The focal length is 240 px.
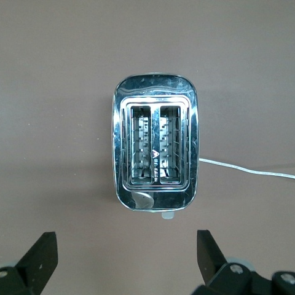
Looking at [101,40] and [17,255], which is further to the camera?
[17,255]

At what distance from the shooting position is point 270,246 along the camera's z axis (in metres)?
0.620

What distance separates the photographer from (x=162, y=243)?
0.622 metres

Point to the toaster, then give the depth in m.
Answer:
[155, 147], 0.426 m

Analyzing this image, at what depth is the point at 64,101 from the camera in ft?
1.947

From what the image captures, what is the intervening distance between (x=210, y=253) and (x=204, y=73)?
1.748 feet

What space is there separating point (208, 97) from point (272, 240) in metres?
0.407

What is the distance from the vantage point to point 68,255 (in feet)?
2.056

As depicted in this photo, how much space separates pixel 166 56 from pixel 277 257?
0.590 metres

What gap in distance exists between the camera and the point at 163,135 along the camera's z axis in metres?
0.476

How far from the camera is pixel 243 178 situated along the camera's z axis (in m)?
0.606

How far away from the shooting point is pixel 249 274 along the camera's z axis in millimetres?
101

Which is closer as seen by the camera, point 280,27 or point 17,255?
point 280,27

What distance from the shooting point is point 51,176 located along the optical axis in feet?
1.998

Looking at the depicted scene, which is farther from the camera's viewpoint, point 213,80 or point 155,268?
point 155,268

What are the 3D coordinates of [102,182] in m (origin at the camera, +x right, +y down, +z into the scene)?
(-0.116, 0.089, 0.610)

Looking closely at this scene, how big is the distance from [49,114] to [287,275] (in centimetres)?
60.1

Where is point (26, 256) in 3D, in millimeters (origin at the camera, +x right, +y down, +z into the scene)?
(-61, 55, 117)
